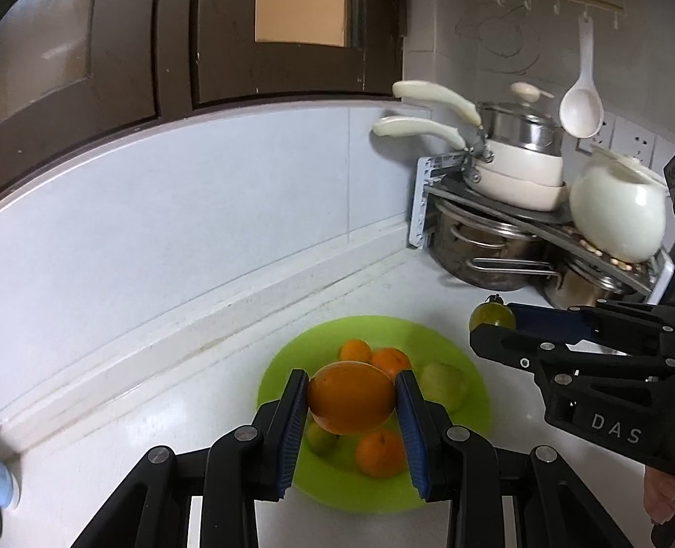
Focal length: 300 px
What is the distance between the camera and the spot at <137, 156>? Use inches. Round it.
Estimated at 8 in.

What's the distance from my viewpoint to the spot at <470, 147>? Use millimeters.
Roughly 398 mm.

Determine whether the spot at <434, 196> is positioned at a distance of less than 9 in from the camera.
Nope.

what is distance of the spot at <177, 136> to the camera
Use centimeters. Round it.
Maybe 23 cm.

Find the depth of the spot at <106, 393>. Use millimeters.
250 mm or so.

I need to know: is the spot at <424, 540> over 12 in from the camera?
Nope.

